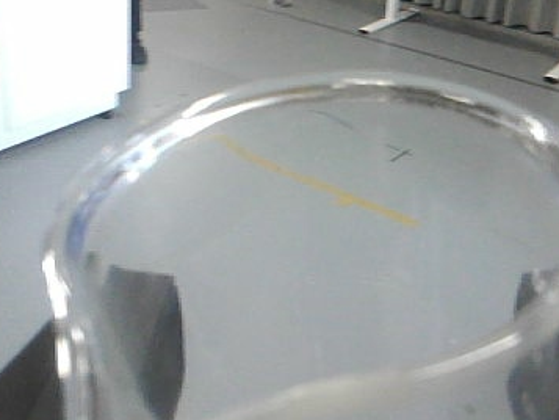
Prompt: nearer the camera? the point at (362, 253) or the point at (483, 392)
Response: the point at (483, 392)

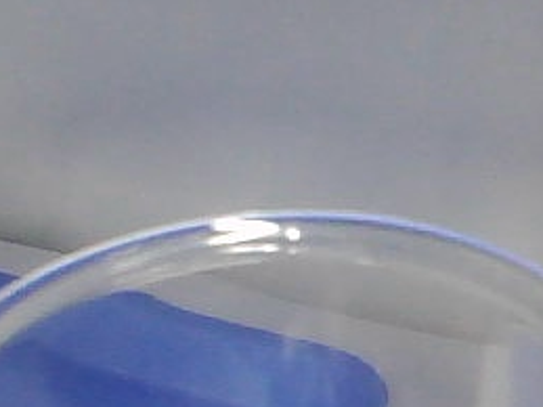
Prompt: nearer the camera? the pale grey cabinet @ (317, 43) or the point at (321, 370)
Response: the point at (321, 370)

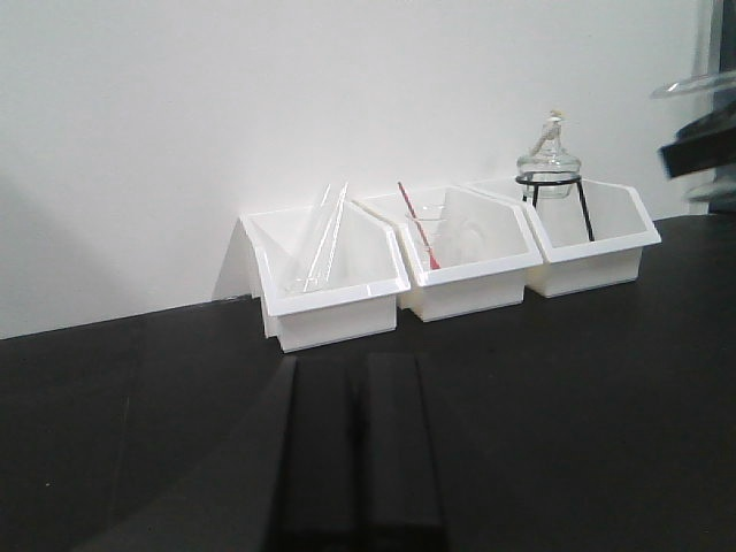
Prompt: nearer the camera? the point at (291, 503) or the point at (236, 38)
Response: the point at (291, 503)

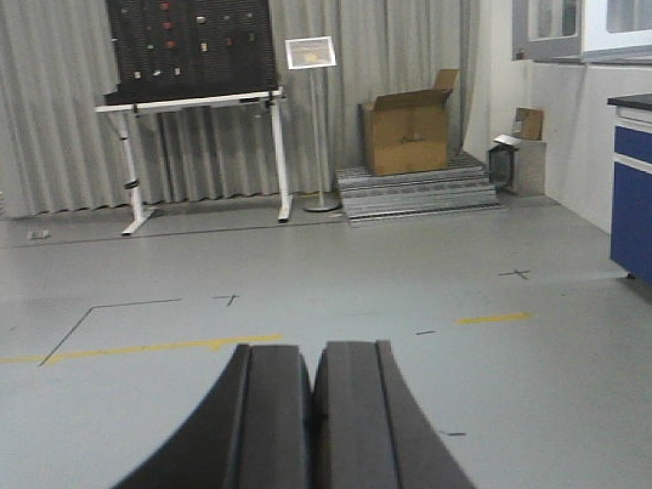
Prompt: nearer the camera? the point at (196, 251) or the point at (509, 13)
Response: the point at (196, 251)

